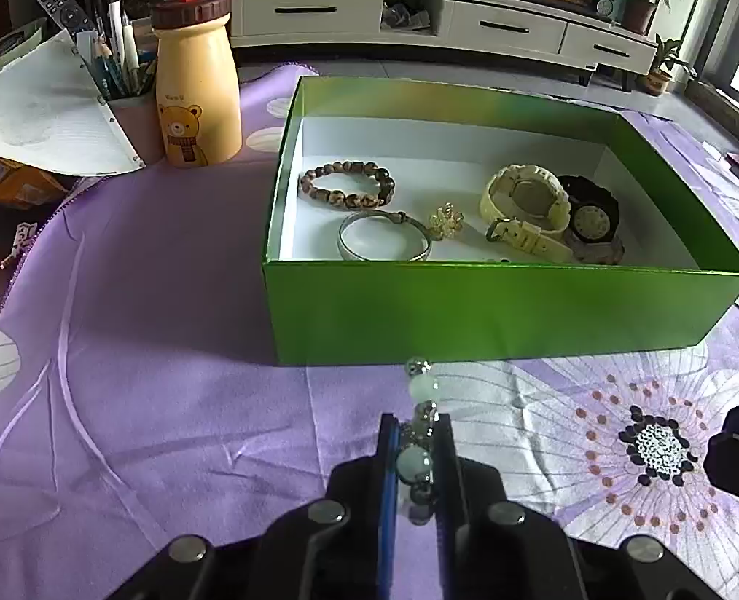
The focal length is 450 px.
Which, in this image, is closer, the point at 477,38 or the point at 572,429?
the point at 572,429

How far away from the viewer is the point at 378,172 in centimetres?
33.1

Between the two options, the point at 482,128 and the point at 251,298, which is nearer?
the point at 251,298

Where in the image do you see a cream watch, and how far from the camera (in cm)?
(524, 203), 31.7 cm

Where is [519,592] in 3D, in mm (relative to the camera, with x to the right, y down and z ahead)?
(24, 48, 59)

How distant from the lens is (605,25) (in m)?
1.604

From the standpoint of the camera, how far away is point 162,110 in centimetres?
30.7

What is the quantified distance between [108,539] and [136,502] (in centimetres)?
2.4

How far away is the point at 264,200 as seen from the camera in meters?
0.315

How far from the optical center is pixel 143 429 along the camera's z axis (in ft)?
0.634

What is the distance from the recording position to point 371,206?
1.010ft

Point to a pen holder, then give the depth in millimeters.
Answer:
[124, 102], 300 millimeters

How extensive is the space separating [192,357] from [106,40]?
12.17 inches

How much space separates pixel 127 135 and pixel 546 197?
0.335 m

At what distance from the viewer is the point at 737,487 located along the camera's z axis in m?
0.090

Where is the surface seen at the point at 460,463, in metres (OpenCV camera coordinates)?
(0.020, 0.037, 0.095)

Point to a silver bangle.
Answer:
[384,237]

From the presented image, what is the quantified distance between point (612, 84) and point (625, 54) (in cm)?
24.5

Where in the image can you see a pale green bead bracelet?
(420, 392)

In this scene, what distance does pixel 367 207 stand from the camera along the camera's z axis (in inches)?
12.16

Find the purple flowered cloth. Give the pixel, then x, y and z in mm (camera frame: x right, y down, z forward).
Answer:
(157, 397), at (-108, 48, 205)

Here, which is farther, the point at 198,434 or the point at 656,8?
the point at 656,8

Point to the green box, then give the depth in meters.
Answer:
[485, 308], 0.198 meters
